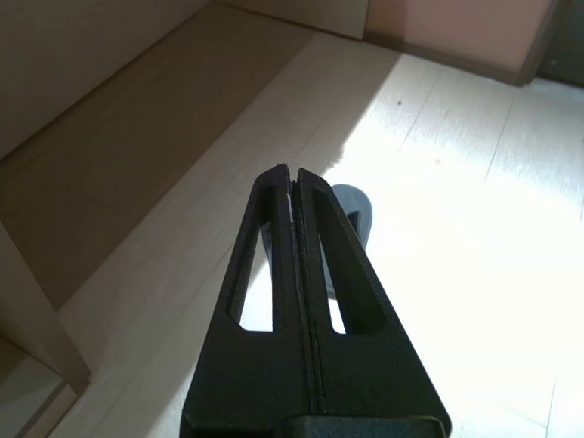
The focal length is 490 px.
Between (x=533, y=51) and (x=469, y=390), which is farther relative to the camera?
(x=533, y=51)

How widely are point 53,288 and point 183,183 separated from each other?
345 mm

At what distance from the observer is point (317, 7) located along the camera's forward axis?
4.721 feet

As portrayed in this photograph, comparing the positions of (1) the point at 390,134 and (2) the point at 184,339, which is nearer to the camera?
(2) the point at 184,339

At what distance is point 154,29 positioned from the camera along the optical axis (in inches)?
53.84

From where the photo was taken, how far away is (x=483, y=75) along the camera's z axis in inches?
54.24

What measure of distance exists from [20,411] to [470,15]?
4.339 feet

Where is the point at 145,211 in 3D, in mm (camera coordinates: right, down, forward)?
(-307, -17, 1001)

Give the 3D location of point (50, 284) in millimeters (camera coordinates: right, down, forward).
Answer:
(-449, 121, 874)

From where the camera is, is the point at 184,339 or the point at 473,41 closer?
the point at 184,339

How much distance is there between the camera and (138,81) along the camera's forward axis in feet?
4.21

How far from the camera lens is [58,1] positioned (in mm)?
1035

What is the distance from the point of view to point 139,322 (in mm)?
841

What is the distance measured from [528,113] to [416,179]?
406 millimetres

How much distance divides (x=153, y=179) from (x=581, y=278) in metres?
0.87

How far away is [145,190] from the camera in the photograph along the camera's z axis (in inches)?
40.85

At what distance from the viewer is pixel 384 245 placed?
98.7cm

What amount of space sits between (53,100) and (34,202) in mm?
287

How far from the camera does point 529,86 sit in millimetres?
1356

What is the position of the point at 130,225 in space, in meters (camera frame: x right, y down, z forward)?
(-0.330, 0.012, 0.975)

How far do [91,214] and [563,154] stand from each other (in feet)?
3.53
